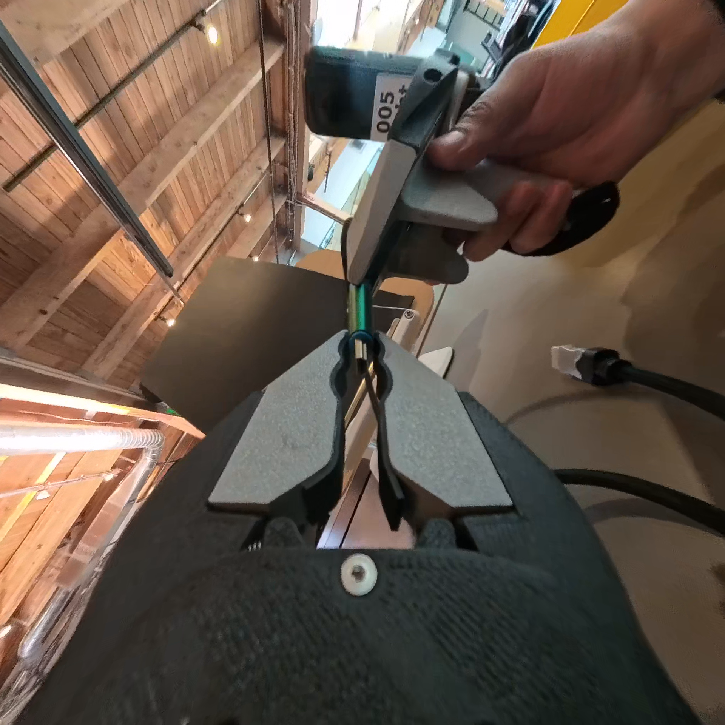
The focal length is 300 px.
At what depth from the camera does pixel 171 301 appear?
15.063 feet

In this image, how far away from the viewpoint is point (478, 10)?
4923 mm

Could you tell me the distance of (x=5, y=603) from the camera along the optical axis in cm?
382.8

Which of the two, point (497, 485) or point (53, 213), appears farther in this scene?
point (53, 213)

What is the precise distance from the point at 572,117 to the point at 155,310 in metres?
4.670

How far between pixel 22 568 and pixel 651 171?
6549mm

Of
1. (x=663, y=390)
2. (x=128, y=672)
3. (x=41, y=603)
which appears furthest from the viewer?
(x=41, y=603)

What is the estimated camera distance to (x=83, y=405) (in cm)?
240.6

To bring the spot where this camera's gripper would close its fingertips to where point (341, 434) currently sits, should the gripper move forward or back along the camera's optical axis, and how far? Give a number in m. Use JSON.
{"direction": "back", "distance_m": 0.067}

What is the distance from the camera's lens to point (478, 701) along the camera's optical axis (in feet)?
0.125

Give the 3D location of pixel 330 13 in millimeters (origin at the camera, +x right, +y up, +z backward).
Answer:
(-449, 4847, -4228)

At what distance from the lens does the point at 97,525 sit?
4371 mm

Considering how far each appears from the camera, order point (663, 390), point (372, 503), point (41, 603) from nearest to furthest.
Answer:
point (663, 390), point (372, 503), point (41, 603)

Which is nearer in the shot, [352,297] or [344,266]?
[352,297]

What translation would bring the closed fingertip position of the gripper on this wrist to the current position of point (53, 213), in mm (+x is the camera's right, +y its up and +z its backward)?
(-2519, 1201, -2330)

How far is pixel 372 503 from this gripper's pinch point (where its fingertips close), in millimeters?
376

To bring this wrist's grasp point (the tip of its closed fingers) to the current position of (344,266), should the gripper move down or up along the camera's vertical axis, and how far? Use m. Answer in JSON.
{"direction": "up", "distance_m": 0.035}

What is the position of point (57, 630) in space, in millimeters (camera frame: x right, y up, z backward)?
(-4537, -3997, -4532)

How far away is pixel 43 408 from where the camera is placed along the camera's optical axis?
9.923 ft

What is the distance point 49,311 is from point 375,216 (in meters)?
3.576

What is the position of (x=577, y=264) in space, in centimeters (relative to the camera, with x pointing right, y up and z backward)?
(18.5, 8.5, -26.3)

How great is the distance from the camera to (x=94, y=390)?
10.537 feet

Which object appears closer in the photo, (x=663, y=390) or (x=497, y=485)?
(x=497, y=485)

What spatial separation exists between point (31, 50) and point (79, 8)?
43.6 cm

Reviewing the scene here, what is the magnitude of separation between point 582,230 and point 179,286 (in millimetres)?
4877

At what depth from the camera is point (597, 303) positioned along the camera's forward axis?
0.714 feet

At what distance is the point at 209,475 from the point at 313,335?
36.8cm
